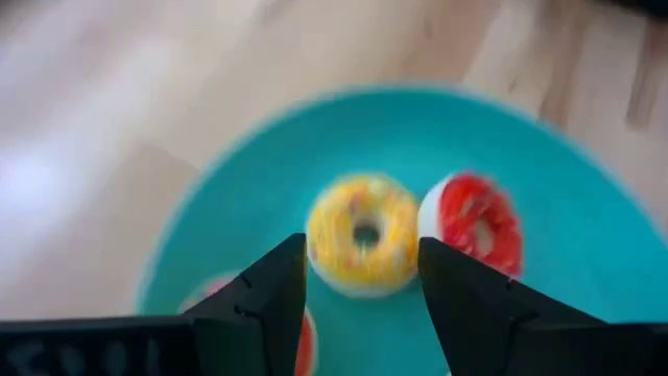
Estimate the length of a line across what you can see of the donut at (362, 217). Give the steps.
Actual size ≈ 5.0 cm
Edge pixels: (361, 175), (361, 297)
Size in the image = 297 - 175 = 122 px
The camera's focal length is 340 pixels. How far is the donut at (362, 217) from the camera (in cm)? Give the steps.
Depth = focal length × actual size / size in the image = 340 × 5.0 / 122 = 13.9 cm
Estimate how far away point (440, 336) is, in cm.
9.0
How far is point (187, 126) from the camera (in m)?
0.17
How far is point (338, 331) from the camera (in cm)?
13.4
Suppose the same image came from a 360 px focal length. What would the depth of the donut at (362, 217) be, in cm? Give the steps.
Depth = focal length × actual size / size in the image = 360 × 5.0 / 122 = 14.8 cm
